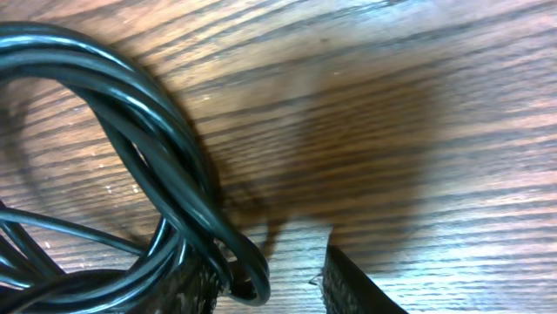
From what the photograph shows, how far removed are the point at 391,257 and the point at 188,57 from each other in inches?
3.64

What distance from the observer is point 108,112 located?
0.09m

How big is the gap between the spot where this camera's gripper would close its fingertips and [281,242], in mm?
7

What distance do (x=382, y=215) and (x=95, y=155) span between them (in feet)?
0.35

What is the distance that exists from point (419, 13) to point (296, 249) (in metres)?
0.08

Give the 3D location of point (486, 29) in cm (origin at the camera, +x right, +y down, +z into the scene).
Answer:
(5.2, -3.2, 7.0)

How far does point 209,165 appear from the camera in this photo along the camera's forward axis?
98 mm

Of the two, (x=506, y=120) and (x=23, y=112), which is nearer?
(x=506, y=120)

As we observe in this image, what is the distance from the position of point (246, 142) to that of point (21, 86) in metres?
0.09

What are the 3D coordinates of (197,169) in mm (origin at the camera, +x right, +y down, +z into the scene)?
(-26, 5, 93)

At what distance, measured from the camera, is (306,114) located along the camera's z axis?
86 millimetres

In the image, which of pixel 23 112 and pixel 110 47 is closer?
pixel 110 47

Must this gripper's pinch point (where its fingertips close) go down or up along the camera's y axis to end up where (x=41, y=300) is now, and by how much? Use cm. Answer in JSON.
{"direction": "down", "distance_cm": 1.8}

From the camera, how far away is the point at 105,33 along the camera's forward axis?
9.4cm

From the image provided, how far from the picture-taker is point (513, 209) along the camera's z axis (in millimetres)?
79

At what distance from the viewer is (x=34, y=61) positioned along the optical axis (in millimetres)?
91

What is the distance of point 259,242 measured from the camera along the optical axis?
0.337ft

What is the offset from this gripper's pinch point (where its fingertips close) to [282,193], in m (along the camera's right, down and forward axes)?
(0.002, -0.022, 0.000)

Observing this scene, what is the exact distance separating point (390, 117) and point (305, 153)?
1.07 inches

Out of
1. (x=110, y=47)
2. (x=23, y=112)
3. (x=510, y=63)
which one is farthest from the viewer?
(x=23, y=112)

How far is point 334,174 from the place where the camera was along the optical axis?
0.09 m

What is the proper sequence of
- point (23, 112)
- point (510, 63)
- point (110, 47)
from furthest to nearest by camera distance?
point (23, 112)
point (110, 47)
point (510, 63)

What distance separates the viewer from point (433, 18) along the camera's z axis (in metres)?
0.07

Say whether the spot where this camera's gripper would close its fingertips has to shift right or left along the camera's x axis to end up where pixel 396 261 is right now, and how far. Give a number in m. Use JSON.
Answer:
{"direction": "right", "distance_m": 0.040}

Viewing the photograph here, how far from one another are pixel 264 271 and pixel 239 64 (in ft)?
0.22

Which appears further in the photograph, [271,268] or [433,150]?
[271,268]

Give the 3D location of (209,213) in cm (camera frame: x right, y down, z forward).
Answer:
(-2.0, 1.7, 8.4)
